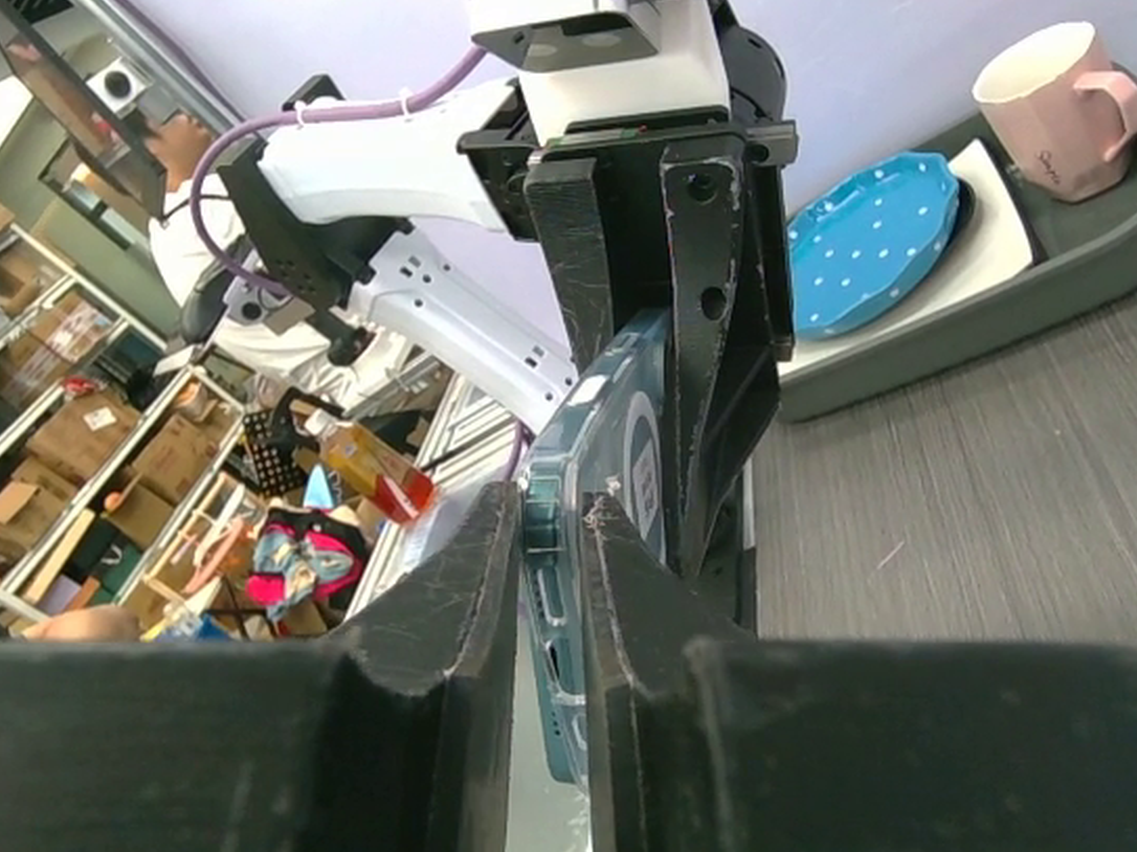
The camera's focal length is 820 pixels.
Prompt: Measure longest side of the mug at <1062, 114>. Give it in centimeters. A rough figure will do.
Response: About 12 cm.

Prompt: what is distance of the mug at <1062, 114> to the camera
Give it in centimeters. A rough figure will do.
Response: Around 56 cm.

Prompt: I need the actual distance from the mug at <1062, 114> to the plate at <872, 239>, not the on-screen one. Give it in centimeters. A rough figure will do.
Response: Roughly 16 cm in a straight line.

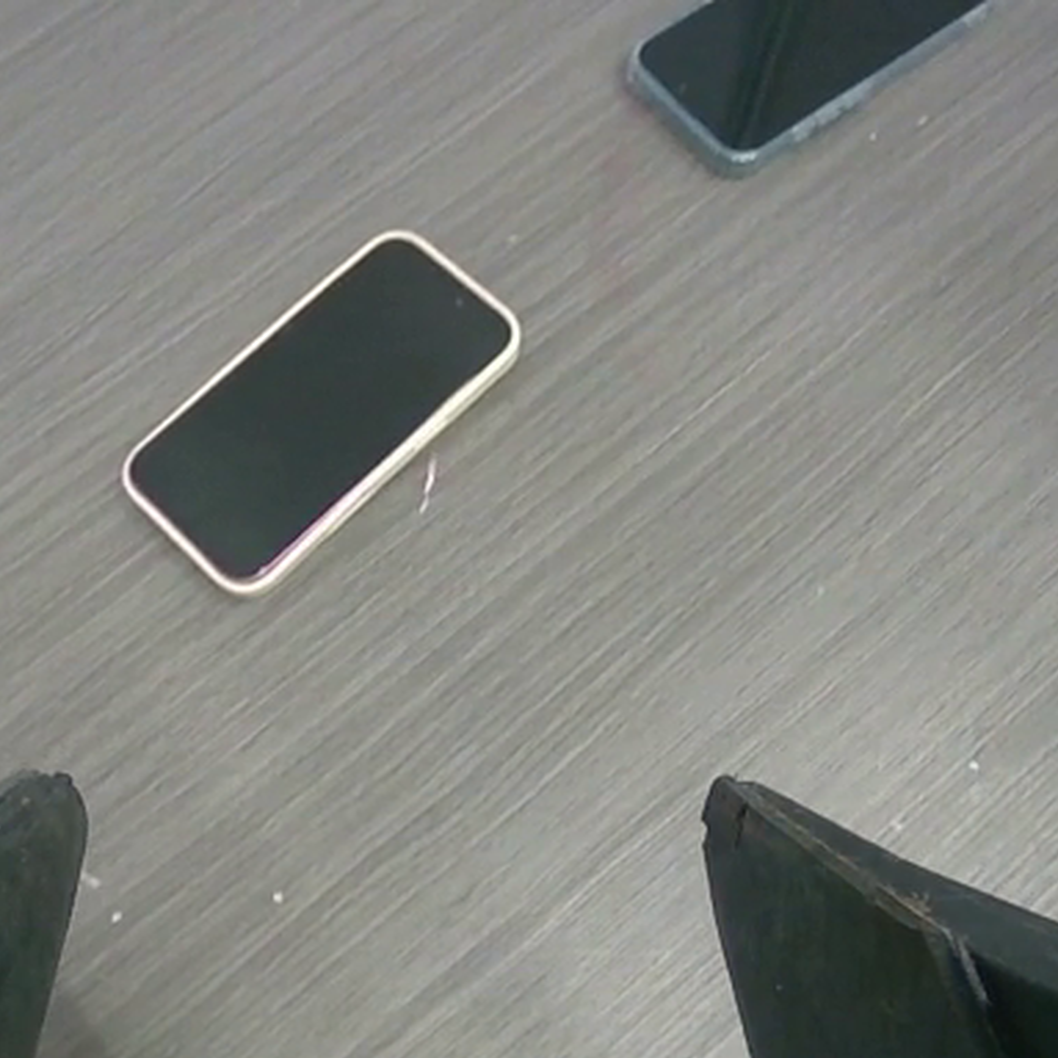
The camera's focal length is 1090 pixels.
Prompt: Measure longest side of the phone at <396, 343>. Give it in centimeters. A rough figure will do.
Response: About 15 cm.

Prompt: what is distance of the phone at <396, 343> to the camera
Give it in centimeters. A rough figure will do.
Response: Around 41 cm.

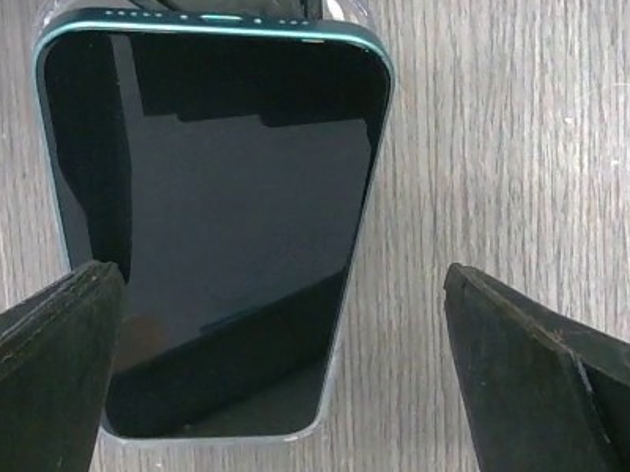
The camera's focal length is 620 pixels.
Prompt: what is distance of the phone at <213, 137> to the camera
Give it in centimeters. A rough figure will do.
Response: Around 12 cm.

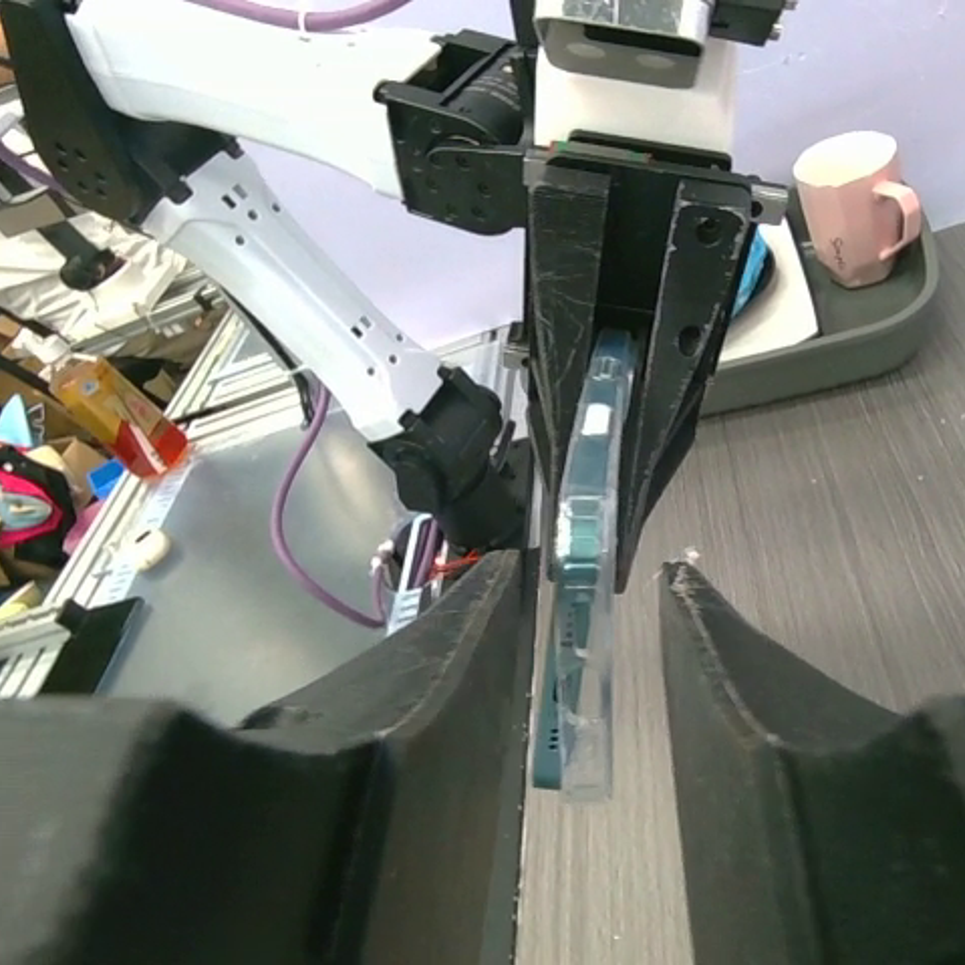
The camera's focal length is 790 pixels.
Prompt: what is distance of the mug at <861, 206> to the camera
Give it in centimeters. A rough figure will do.
Response: Around 63 cm.

